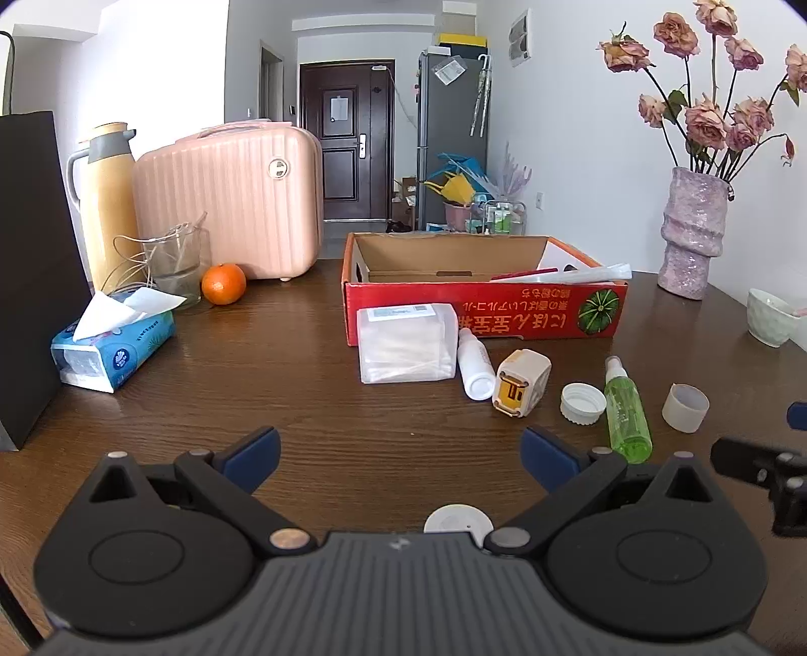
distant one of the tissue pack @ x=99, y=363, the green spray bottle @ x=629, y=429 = tissue pack
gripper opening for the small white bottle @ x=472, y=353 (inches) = 1.0
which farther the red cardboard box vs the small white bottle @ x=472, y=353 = red cardboard box
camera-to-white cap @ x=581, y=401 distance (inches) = 11.2
